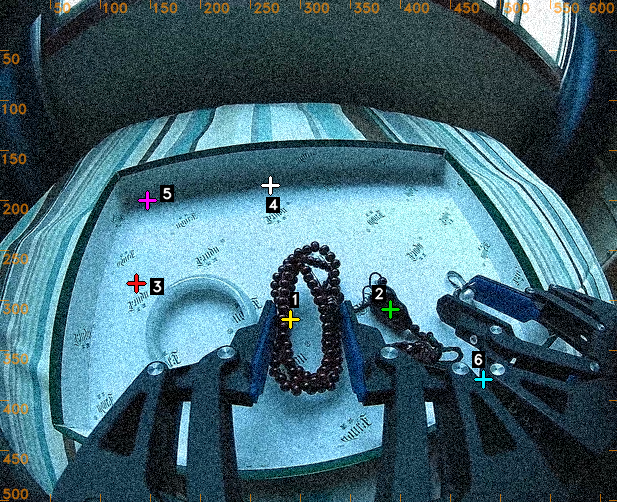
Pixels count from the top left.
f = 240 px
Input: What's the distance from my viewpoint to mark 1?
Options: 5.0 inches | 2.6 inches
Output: 5.0 inches
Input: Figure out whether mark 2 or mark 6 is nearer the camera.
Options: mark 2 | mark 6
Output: mark 6
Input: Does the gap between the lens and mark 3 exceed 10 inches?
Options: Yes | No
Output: No
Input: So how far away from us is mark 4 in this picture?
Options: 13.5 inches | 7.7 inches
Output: 7.7 inches
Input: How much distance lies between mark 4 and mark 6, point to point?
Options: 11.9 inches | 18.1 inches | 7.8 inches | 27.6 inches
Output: 7.8 inches
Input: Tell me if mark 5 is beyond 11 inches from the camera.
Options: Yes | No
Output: No
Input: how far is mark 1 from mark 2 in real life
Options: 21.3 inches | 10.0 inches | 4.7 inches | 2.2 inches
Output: 2.2 inches
